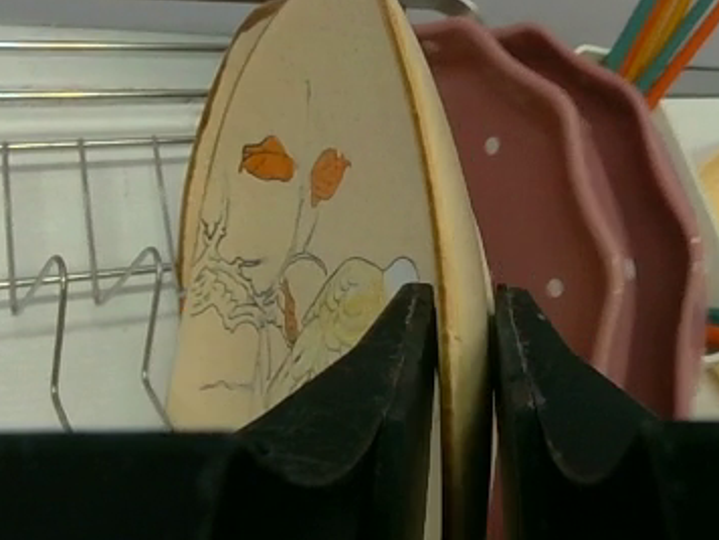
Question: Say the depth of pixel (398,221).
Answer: About 6.6 in.

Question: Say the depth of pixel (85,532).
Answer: About 1.3 in.

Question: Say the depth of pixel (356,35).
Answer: About 7.3 in.

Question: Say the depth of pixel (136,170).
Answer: About 15.0 in.

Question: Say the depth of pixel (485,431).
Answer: About 4.7 in.

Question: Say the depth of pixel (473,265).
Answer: About 5.2 in.

